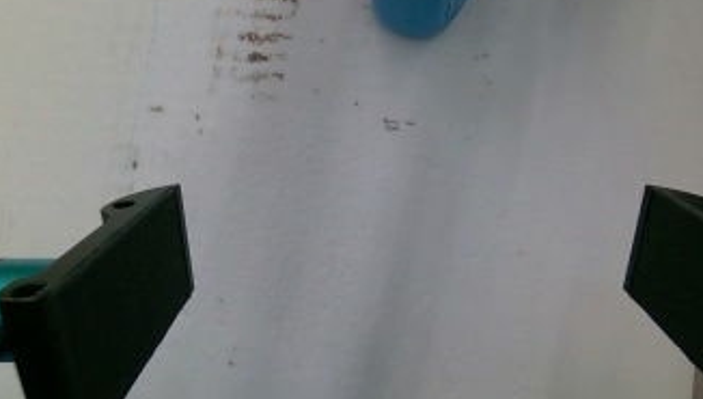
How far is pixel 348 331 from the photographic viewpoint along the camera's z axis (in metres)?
0.234

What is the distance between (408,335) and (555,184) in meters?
0.105

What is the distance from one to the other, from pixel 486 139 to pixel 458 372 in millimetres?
117

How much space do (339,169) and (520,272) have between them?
4.11 inches

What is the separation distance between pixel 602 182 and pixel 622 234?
0.027 m

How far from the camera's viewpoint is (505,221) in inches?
9.15

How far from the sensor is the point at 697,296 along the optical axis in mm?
79

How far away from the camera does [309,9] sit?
0.252 metres

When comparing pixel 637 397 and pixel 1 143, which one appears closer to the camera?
pixel 637 397

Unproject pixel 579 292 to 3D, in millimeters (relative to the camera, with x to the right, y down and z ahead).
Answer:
(112, 46, 226)

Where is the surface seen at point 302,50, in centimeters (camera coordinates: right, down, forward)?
(-2.6, -8.0, 25.0)

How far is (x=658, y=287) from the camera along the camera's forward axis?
88mm

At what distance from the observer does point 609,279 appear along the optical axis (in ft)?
0.739

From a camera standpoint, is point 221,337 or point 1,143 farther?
point 1,143

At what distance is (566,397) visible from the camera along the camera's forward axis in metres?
0.222

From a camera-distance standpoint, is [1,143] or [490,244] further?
[1,143]

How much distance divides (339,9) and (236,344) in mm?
183

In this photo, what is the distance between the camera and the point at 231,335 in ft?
0.784

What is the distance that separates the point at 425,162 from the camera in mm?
239

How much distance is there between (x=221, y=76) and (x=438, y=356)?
0.184 m

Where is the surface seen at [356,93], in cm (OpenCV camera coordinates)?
(0.3, -5.5, 24.5)
